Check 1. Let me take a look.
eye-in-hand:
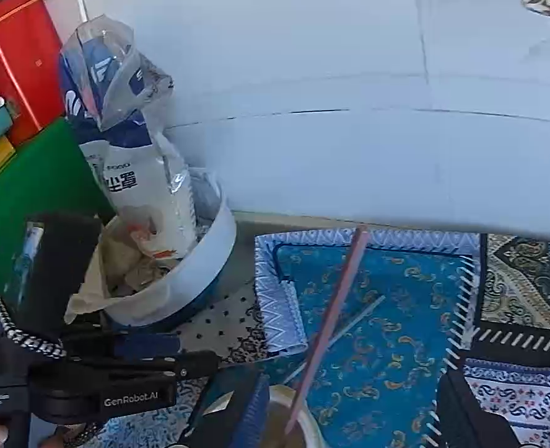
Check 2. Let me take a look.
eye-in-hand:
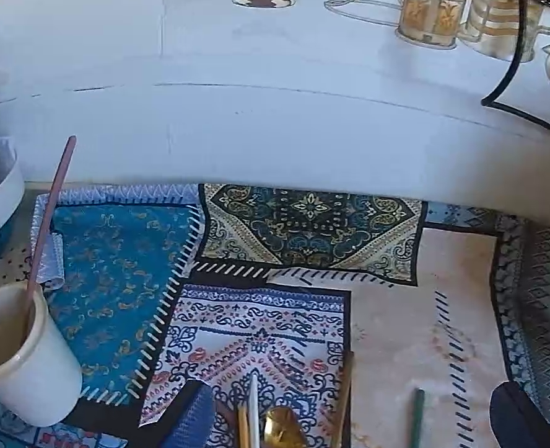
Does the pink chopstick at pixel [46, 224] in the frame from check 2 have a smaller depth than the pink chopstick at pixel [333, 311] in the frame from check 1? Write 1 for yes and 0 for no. 0
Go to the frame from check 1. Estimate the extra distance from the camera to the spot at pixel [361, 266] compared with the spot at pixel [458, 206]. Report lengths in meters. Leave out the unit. 0.084
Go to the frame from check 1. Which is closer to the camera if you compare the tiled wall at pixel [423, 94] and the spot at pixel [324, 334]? spot at pixel [324, 334]
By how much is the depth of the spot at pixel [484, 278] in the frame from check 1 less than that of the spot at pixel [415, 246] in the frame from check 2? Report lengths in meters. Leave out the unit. 0.086
